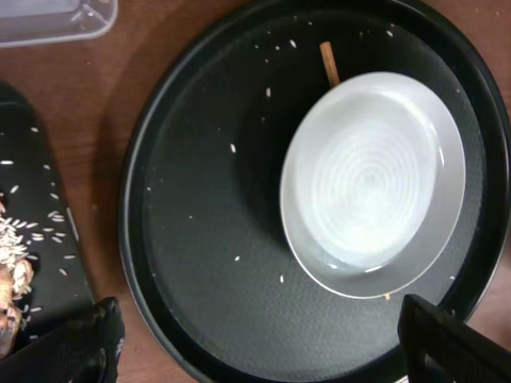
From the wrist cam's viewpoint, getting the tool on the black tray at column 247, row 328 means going down.
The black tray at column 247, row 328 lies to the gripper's left.
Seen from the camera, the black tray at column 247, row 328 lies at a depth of 29.8 cm.
